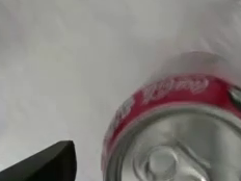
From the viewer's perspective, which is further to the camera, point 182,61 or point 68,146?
point 182,61

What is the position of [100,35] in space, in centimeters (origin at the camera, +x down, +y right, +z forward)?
(-3.6, -1.2, 22.8)

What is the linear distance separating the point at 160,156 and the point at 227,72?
122 millimetres

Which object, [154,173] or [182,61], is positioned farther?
[182,61]

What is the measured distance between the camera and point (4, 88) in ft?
0.834

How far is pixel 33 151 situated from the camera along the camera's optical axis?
259 millimetres

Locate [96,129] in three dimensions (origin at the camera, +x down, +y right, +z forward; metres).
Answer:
(0.027, -0.016, 0.243)

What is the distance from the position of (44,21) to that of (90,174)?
112mm

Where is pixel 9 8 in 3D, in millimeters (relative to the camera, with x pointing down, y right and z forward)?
(-55, -73, 241)

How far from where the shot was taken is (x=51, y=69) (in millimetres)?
242

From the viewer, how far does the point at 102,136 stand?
0.796 ft

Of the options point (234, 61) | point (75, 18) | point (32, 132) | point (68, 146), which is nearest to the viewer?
point (68, 146)

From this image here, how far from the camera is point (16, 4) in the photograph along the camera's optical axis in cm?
23.9

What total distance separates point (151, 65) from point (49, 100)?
0.077m

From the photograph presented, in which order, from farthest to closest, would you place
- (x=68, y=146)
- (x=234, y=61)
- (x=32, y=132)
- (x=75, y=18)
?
(x=32, y=132), (x=75, y=18), (x=234, y=61), (x=68, y=146)

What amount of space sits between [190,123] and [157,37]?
0.403 feet

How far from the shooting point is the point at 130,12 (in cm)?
22.0

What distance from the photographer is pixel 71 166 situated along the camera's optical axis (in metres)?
0.101

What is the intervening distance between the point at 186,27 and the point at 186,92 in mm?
114

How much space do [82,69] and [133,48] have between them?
0.038m

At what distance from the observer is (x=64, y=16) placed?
0.232 meters

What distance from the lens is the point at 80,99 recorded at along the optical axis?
0.241 metres
